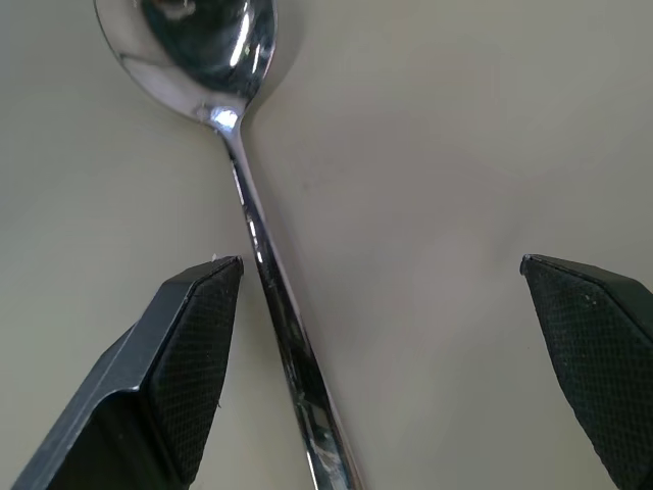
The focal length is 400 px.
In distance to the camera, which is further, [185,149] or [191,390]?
[185,149]

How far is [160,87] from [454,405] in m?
0.113

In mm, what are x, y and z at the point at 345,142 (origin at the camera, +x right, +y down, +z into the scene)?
(7, -30, 116)

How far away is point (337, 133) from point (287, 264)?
41mm

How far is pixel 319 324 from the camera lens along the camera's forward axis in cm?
10.3

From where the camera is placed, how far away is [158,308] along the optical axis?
2.72 inches

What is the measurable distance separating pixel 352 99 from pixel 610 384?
0.093 meters

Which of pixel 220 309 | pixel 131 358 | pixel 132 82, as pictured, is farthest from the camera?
pixel 132 82

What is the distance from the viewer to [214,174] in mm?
110

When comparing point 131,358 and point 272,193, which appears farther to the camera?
point 272,193

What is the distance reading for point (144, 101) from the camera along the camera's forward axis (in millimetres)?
108

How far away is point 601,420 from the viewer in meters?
0.072

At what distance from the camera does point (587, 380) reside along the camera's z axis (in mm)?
76

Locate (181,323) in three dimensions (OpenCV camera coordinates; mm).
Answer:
(-23, 13, 67)

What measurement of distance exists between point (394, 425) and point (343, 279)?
0.126ft

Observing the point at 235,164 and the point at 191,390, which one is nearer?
the point at 191,390

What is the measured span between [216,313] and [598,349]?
0.240ft

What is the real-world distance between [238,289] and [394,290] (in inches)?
1.62

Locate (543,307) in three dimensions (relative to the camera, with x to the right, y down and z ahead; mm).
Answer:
(52, 14, 93)

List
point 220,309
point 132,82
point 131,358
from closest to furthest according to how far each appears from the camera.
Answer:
point 131,358
point 220,309
point 132,82

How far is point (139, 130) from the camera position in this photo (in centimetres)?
10.7

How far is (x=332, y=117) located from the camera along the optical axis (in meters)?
0.117

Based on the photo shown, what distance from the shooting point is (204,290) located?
77 mm
